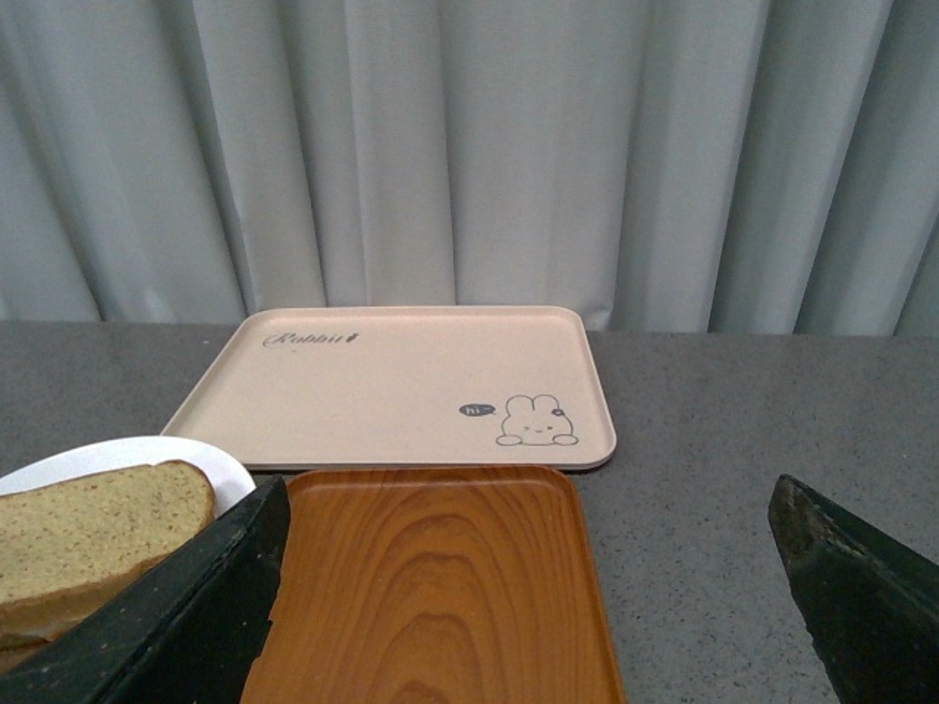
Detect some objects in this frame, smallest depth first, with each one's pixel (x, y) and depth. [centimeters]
bread slice: [68, 547], 31.3 cm
brown wooden tray: [479, 584], 36.8 cm
white plate: [231, 481], 41.0 cm
gray curtain: [757, 166], 59.5 cm

